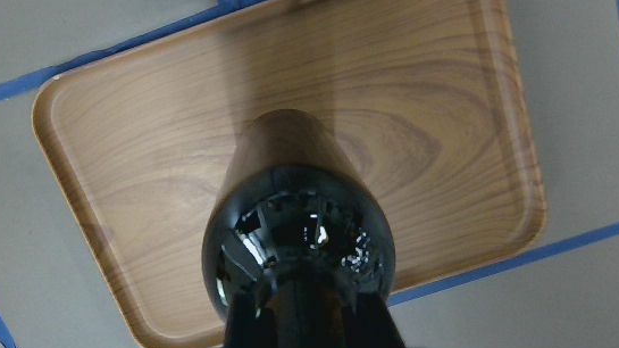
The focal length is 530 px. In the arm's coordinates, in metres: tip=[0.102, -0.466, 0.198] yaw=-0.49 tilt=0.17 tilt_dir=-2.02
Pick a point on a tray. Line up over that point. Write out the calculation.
Tray: pixel (393, 50)
Going straight down, the gripper lands at: (280, 140)
Gap right in the picture ≈ 0.074 m
Gap up in the picture ≈ 0.060 m
Picture right, in the arm's axes = (cos(yaw), sin(yaw)) = (cos(-0.49), sin(-0.49)) = (0.882, -0.471)
Picture up, in the arm's axes = (-sin(yaw), cos(yaw)) = (0.471, 0.882)
Move = gap right * picture right + gap up * picture up = 0.074 * (0.882, -0.471) + 0.060 * (0.471, 0.882) = (0.094, 0.018) m
Goal = tip + move = (0.102, -0.466) + (0.094, 0.018) = (0.196, -0.448) m
Length of the move = sqrt(0.094^2 + 0.018^2) = 0.096 m
Already lined up (within 0.02 m)? 0.096 >= 0.02, so no
